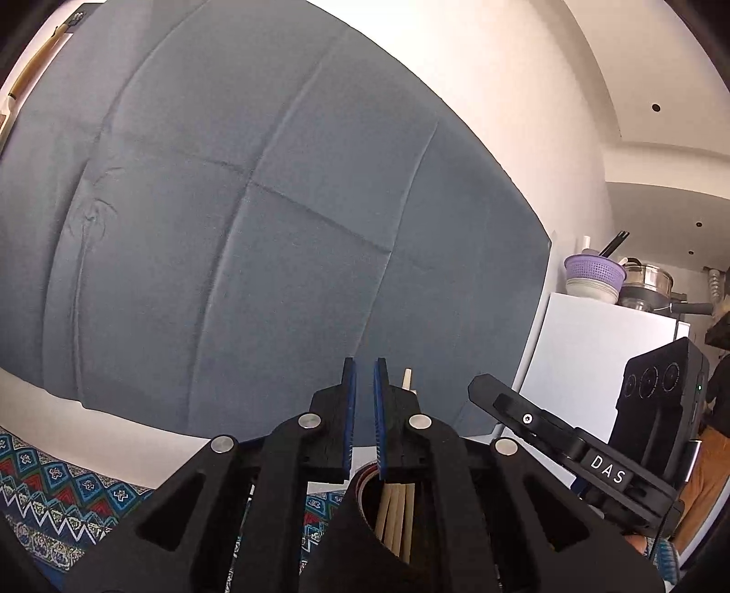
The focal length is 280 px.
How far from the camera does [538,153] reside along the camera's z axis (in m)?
0.616

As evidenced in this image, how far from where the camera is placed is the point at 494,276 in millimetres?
542

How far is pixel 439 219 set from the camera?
16.70 inches

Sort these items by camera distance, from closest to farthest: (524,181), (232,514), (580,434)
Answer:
(232,514), (580,434), (524,181)

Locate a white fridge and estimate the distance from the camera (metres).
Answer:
(593, 347), 0.603 metres

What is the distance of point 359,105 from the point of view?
31.2cm

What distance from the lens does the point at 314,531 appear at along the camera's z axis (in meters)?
0.207

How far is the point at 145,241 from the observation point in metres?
0.212

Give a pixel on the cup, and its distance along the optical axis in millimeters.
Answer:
(365, 479), 114 millimeters

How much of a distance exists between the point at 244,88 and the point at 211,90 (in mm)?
39

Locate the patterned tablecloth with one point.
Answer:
(55, 484)

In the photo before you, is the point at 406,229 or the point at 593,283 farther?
the point at 593,283

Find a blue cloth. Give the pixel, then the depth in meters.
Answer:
(274, 205), 0.281 meters

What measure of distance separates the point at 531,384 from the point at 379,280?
2.220 ft

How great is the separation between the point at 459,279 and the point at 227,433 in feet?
1.419

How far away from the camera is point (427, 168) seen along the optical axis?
1.291 feet

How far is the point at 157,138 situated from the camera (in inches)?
7.62

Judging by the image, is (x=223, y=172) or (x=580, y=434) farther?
(x=223, y=172)

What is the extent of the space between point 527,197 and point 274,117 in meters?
0.618

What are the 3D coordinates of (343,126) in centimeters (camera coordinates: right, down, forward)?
(-2.5, -21.5, 30.7)

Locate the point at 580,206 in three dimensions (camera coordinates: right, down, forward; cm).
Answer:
(93.8, -39.3, 90.3)
